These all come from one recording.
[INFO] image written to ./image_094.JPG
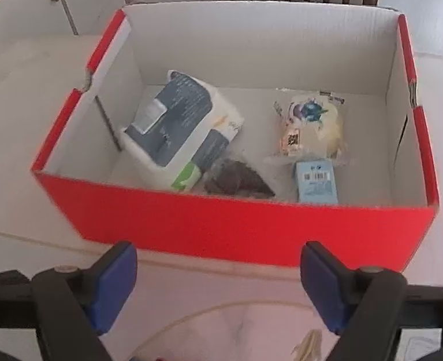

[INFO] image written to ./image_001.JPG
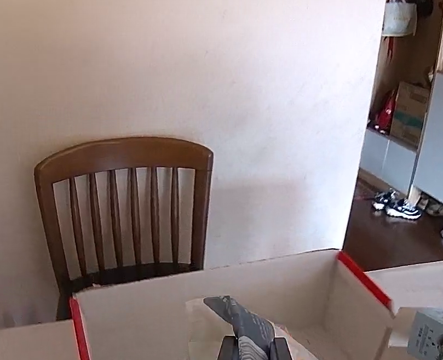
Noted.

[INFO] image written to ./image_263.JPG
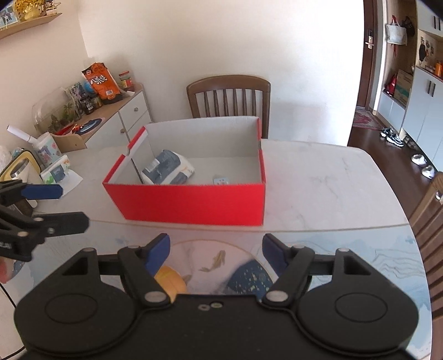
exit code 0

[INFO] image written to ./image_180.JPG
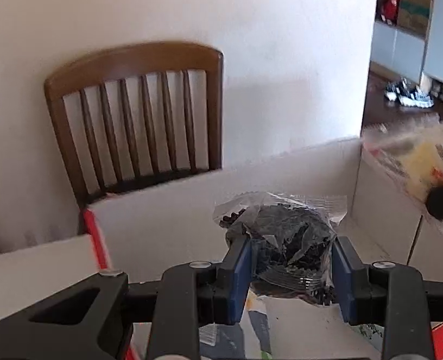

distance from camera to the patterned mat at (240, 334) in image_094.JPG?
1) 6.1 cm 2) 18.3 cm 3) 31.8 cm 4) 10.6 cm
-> 3
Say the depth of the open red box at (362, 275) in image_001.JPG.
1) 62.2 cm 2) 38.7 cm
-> 2
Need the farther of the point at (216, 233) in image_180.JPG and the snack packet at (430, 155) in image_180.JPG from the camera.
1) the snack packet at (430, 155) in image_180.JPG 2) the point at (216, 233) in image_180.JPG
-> 2
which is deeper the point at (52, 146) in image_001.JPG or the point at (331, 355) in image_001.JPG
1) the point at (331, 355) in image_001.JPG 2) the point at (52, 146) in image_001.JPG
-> 2
